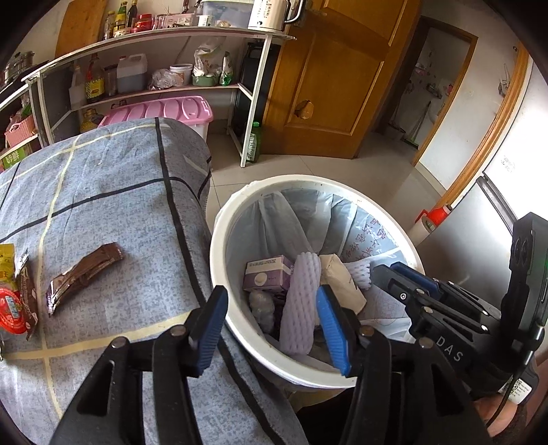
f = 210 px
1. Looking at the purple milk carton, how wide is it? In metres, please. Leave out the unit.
0.037
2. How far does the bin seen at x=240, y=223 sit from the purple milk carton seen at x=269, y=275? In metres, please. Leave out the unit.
0.064
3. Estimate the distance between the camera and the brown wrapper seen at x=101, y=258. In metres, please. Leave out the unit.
0.126
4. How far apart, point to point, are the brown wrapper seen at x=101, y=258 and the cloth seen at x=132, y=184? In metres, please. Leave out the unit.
0.102
